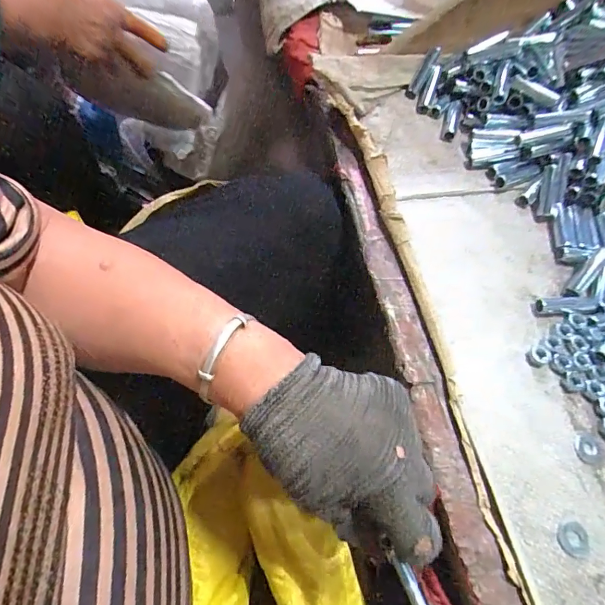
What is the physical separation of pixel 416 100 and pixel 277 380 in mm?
321

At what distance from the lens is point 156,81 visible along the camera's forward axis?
0.568 m

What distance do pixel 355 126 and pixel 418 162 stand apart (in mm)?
66

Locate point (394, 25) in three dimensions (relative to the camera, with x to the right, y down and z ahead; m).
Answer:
(0.093, -0.280, 0.425)

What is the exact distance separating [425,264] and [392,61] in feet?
0.704

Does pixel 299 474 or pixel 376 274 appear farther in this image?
pixel 376 274

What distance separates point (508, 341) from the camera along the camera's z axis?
1.035ft

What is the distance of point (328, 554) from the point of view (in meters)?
0.331

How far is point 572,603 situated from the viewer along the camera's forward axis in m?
0.244

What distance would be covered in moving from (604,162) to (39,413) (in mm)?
427

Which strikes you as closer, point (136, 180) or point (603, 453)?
point (603, 453)

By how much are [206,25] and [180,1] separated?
4.5cm

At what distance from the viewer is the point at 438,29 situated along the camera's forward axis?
389mm

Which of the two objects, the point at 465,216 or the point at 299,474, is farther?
the point at 465,216

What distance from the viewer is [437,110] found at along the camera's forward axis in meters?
0.404

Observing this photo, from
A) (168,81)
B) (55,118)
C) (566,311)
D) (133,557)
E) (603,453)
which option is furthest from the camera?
(55,118)

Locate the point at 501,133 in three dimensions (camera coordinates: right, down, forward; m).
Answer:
(0.179, -0.151, 0.376)

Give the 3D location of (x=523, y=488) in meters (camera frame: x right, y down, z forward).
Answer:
(0.142, 0.119, 0.269)

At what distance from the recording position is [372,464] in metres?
0.213

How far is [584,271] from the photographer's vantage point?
330 mm

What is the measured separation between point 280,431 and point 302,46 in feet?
1.294

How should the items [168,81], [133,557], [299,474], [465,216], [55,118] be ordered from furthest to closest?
[55,118]
[168,81]
[465,216]
[133,557]
[299,474]

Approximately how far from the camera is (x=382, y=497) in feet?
0.682
